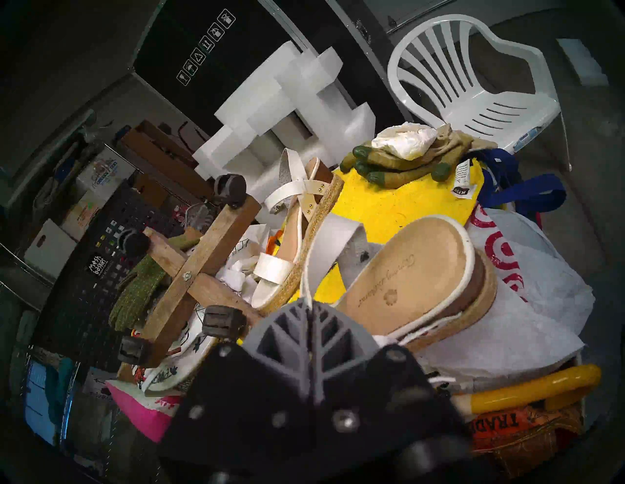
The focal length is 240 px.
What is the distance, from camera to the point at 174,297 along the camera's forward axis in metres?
0.352

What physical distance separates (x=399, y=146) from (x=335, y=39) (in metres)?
0.932

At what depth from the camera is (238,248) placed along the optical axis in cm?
43.5

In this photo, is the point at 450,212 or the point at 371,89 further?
the point at 371,89

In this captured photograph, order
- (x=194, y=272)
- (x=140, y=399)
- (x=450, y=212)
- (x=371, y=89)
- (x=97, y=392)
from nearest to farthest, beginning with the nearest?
(x=450, y=212), (x=194, y=272), (x=140, y=399), (x=371, y=89), (x=97, y=392)

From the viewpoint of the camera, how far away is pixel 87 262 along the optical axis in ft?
1.623

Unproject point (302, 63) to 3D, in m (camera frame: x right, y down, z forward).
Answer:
(-0.028, -0.605, 0.754)

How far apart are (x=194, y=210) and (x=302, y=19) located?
4.746 feet

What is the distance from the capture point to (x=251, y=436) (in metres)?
0.048

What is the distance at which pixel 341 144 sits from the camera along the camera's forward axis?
2.931 ft

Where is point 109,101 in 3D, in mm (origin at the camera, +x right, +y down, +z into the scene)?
(-2208, -1516, 2120)

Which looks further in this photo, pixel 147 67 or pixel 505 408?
pixel 147 67

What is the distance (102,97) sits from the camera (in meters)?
2.050

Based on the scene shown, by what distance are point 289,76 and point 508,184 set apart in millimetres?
744

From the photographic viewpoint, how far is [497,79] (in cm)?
148.4

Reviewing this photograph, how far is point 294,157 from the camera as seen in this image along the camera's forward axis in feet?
1.146

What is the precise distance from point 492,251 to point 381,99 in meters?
1.103

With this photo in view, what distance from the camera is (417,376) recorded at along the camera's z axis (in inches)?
2.60

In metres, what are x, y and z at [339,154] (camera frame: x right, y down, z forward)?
(0.116, -0.339, 0.925)

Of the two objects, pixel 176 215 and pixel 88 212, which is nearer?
pixel 88 212

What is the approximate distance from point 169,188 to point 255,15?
1984 millimetres

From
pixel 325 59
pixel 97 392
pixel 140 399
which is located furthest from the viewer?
pixel 97 392

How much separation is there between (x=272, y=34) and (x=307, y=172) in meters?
0.948
